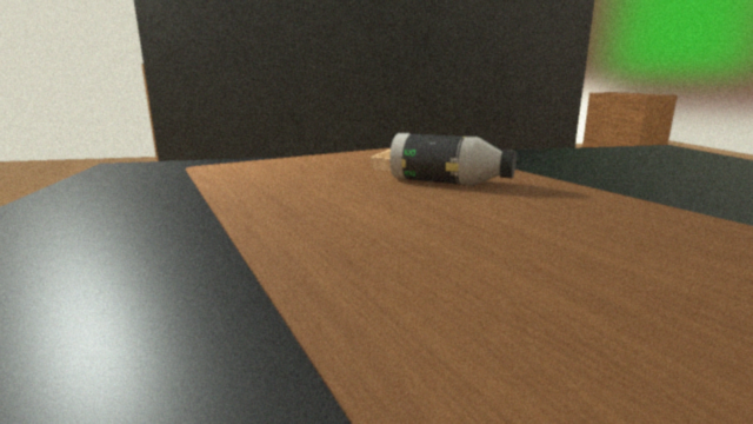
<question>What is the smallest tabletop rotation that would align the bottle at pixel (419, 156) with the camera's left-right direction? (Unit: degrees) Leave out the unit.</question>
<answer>25</answer>
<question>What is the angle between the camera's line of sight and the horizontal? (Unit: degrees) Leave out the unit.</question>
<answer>17</answer>
